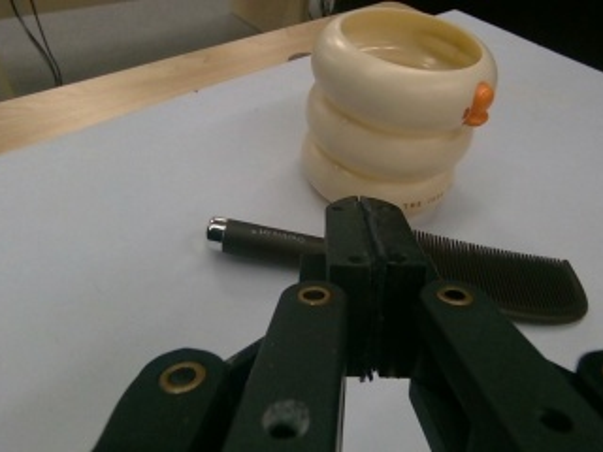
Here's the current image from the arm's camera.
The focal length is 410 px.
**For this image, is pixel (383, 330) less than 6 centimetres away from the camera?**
no

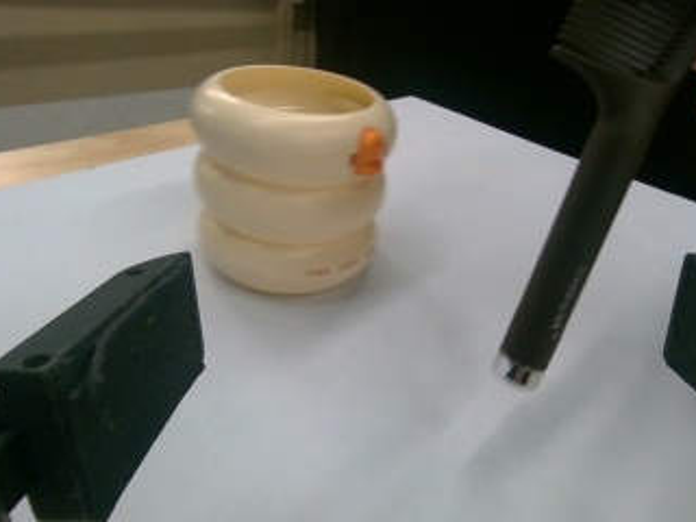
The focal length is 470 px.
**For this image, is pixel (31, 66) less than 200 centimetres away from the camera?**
yes

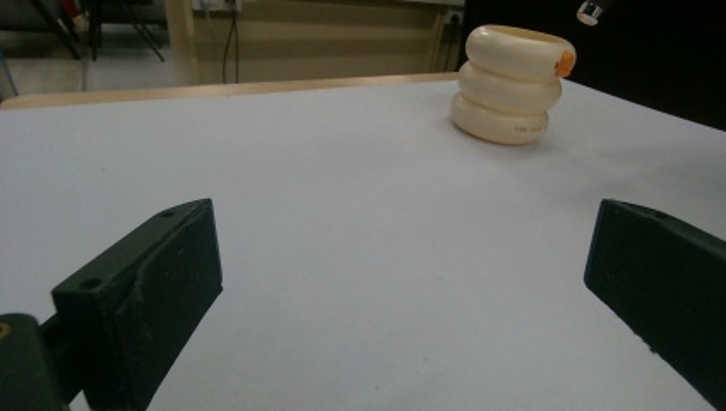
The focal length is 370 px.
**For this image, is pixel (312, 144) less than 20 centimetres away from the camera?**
no

